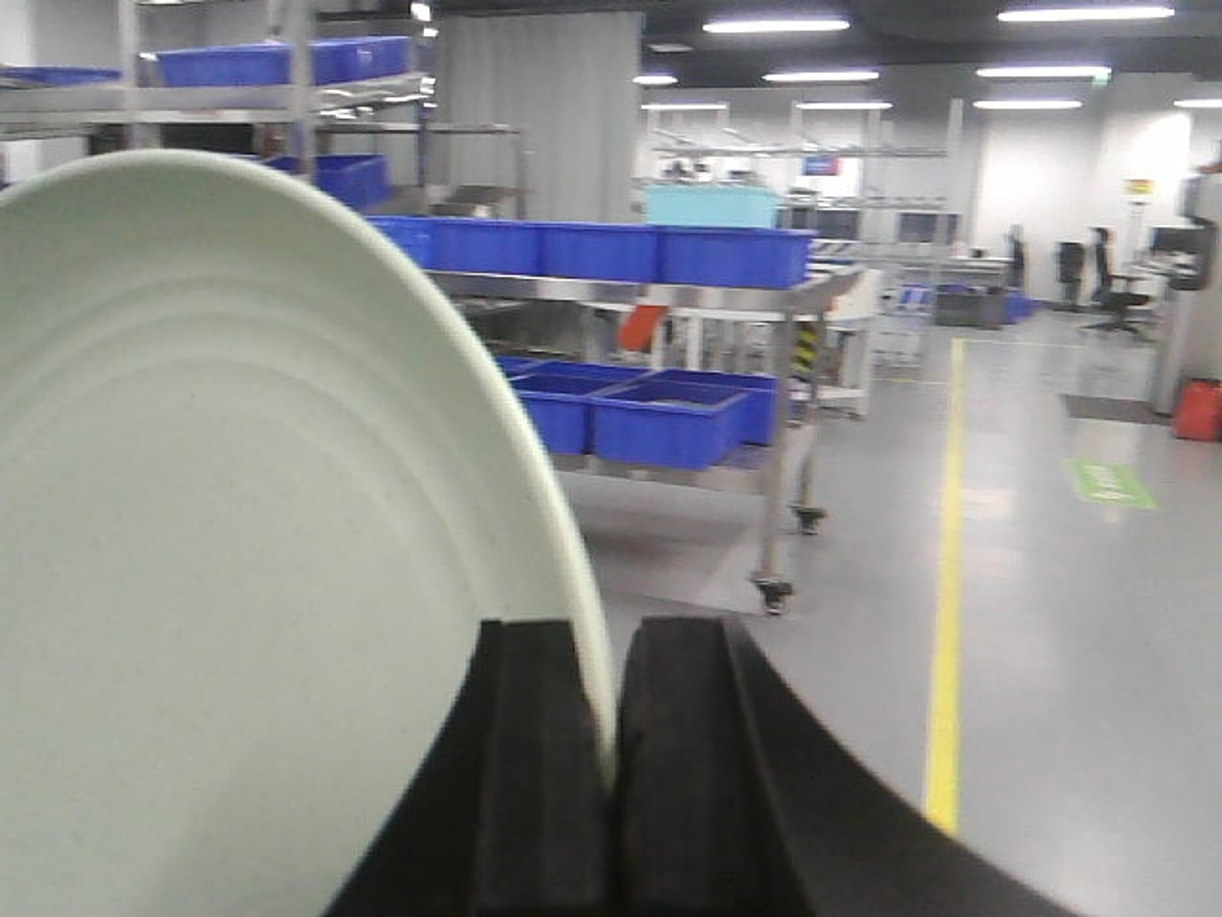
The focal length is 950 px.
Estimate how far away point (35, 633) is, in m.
0.194
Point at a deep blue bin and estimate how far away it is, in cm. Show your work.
Position in the image: (766, 258)
Edge pixels: (660, 256), (805, 259)
Size in the image = sqrt((805 - 660)^2 + (259 - 256)^2) = 145 px
True size: about 37.5 cm
Distance from the camera = focal length * true size / size in the image = 950 * 37.5 / 145 = 245.7 cm
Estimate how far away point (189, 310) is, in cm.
18.2
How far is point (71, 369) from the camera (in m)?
0.193
